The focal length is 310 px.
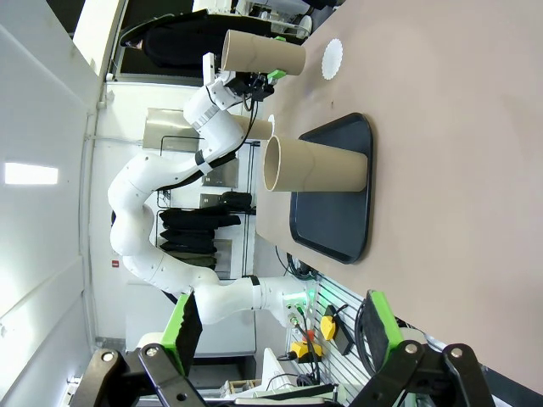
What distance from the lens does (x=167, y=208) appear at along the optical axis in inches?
157.25

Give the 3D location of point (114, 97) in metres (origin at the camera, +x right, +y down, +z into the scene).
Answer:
(-2.301, -1.666, 3.845)

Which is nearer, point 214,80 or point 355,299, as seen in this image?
point 214,80

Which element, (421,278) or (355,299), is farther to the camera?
(355,299)

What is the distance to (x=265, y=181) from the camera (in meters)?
0.488

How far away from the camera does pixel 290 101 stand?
0.863m

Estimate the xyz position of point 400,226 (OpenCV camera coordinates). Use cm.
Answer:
(17.7, 2.0, 40.3)

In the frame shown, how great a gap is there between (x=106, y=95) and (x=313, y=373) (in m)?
4.465

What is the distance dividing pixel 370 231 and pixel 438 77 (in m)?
0.257

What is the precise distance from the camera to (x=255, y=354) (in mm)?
4474

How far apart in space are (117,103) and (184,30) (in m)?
2.410

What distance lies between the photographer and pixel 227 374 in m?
4.967

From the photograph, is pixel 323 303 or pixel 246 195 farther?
pixel 246 195

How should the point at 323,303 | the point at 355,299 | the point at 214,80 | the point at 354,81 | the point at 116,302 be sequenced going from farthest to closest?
the point at 116,302 → the point at 323,303 → the point at 355,299 → the point at 214,80 → the point at 354,81

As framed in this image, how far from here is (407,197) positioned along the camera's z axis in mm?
392

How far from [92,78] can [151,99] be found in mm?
932

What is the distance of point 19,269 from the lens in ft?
6.709

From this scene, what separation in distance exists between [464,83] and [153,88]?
4488 mm

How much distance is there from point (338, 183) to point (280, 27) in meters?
3.213

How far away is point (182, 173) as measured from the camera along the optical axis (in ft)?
2.674

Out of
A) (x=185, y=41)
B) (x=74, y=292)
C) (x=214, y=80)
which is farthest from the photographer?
(x=74, y=292)

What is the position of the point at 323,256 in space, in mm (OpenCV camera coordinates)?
(104, 91, 628)

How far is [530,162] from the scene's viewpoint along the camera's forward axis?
212mm
